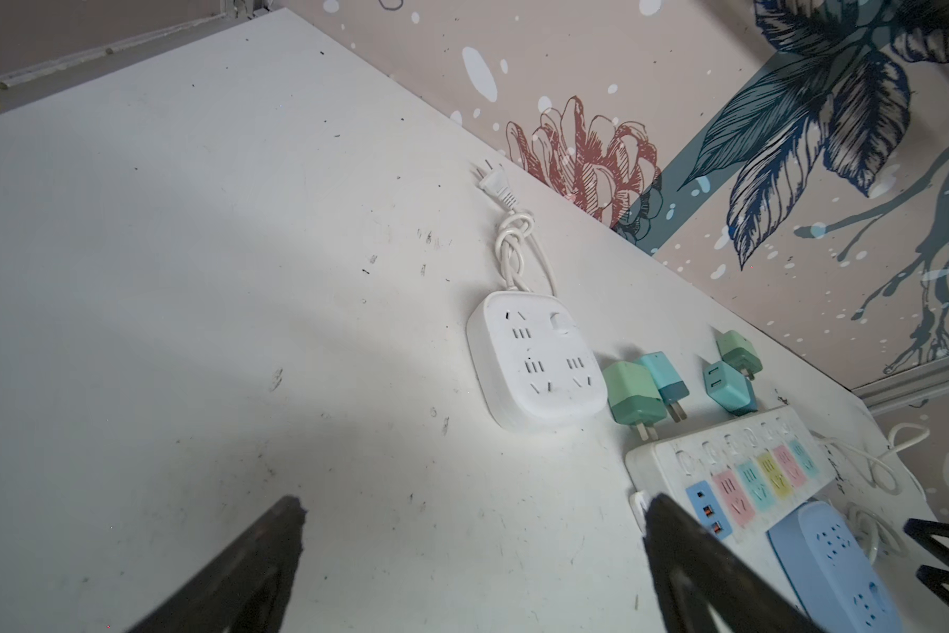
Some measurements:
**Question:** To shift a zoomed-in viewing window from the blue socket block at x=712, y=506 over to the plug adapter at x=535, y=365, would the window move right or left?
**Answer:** Left

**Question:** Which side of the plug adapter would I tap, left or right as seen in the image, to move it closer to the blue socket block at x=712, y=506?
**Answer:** Left

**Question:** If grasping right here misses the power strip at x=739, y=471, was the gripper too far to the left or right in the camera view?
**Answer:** Left

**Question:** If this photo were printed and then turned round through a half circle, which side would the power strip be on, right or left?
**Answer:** Left

